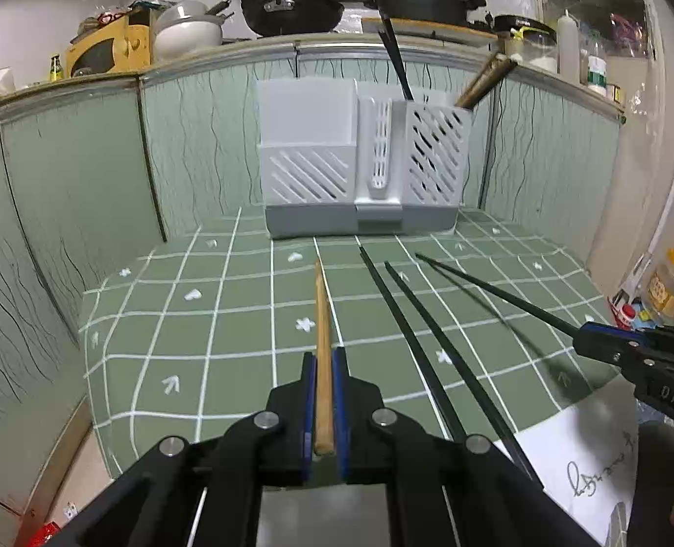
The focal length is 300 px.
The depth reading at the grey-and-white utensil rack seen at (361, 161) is 12.4 in.
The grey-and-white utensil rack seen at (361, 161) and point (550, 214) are 25.5 in apart.
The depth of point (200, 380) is 7.0 in.
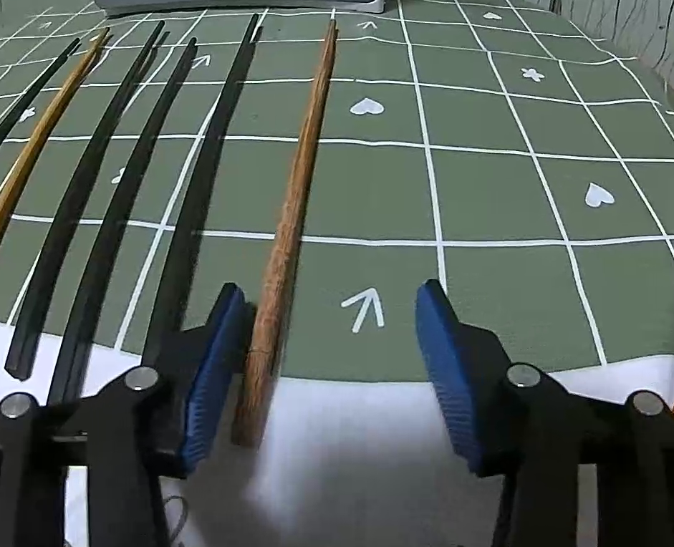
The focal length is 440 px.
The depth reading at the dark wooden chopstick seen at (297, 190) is 6.2 in.
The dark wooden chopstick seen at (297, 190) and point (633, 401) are 5.0 in apart.
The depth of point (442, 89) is 7.9 in.
